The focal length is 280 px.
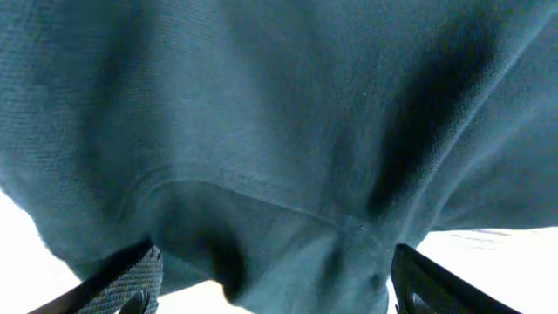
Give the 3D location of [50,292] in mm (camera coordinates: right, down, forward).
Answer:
(-115, 67, 140)

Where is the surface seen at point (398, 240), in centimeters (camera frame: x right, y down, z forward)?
(4.8, 3.3, 11.2)

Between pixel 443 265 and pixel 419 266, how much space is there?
13.8 cm

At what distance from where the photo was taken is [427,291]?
0.073 metres

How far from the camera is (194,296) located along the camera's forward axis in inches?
6.37

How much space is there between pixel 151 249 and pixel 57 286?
9.3 centimetres

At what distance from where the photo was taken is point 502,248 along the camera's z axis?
18.8 centimetres

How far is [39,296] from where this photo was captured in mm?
140

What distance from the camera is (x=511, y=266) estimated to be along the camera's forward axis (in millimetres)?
205

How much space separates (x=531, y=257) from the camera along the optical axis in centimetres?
20.3

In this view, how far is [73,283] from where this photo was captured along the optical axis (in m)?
0.139

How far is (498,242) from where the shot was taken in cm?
18.3

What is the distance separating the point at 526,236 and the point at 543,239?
0.057 ft

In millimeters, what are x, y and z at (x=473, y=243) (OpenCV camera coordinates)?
(124, 55, 179)

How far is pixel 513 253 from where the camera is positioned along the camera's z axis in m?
0.194
